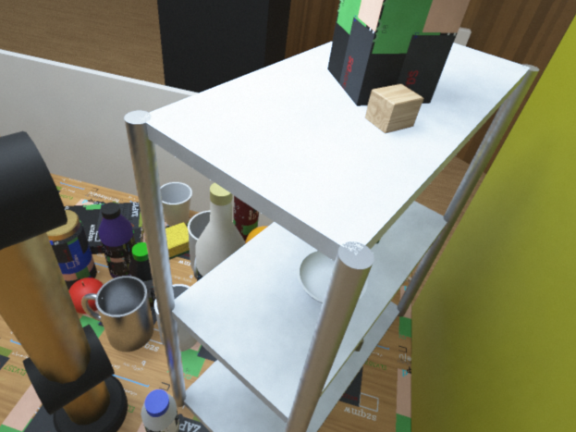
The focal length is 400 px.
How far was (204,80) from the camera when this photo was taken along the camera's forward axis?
1.776 meters

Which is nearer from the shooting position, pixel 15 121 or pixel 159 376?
pixel 159 376

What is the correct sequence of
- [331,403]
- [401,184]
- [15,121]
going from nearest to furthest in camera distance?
[401,184], [331,403], [15,121]

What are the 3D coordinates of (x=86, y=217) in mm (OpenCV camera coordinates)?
(-426, 4, 829)

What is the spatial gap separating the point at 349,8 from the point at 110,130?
1.066 m

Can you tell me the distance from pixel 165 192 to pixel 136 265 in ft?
0.804

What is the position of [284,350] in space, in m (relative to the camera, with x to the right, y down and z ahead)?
(-0.004, 0.140, 0.423)

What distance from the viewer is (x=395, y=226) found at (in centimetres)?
58.3

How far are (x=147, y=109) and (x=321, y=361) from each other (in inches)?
40.38

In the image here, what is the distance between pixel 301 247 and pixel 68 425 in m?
0.396

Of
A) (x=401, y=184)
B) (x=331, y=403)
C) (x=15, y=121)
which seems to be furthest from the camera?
(x=15, y=121)

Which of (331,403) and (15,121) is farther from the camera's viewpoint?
(15,121)

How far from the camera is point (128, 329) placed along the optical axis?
617 mm

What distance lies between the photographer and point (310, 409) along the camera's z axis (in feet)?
1.059

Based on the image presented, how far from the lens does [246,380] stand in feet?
1.304

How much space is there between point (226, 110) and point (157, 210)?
10.5 centimetres

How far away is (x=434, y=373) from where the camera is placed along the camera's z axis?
0.719 m

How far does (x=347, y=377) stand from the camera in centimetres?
66.0

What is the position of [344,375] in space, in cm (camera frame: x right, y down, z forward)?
(9.2, 25.9, 66.3)

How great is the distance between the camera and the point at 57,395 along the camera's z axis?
0.451 meters

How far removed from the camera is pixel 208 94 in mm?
316

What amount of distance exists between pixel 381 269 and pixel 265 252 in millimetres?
151
